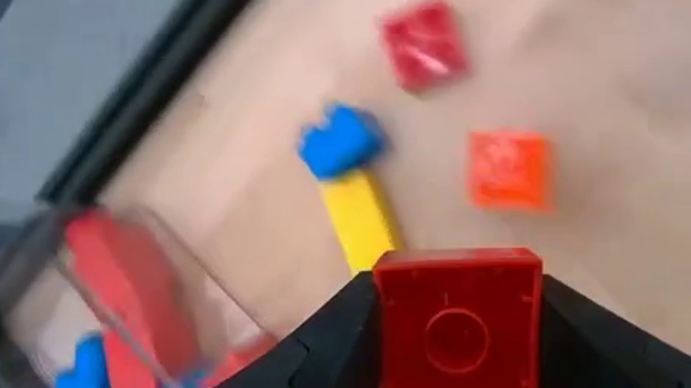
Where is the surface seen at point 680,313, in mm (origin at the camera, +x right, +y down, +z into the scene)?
(149, 53, 203)

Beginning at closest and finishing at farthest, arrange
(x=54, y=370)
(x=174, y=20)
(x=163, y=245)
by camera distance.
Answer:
(x=174, y=20), (x=163, y=245), (x=54, y=370)

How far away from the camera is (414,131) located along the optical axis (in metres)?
0.245

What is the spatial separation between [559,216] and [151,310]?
217 millimetres

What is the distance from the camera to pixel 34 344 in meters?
0.351

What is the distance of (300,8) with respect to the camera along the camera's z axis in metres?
0.263

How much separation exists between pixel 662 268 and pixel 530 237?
0.194 feet

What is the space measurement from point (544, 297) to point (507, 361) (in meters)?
0.013

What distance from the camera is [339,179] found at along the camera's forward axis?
24.1 centimetres

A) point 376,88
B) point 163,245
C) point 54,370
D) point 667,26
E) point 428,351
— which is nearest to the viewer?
point 428,351

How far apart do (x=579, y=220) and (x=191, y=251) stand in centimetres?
21.4

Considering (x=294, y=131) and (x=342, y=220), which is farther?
(x=294, y=131)

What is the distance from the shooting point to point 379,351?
0.307 ft

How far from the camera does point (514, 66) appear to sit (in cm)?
22.5

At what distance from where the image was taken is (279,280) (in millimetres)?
279

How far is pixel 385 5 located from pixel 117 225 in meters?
0.195

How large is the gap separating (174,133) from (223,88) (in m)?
0.041

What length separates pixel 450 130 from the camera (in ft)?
0.781

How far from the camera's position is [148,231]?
309 millimetres

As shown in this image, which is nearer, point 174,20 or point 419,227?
point 419,227

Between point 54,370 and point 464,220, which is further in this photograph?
point 54,370

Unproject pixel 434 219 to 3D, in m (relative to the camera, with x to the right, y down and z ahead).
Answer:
(0.045, 0.013, 0.244)

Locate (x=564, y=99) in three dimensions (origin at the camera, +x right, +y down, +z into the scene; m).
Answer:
(0.099, -0.043, 0.217)
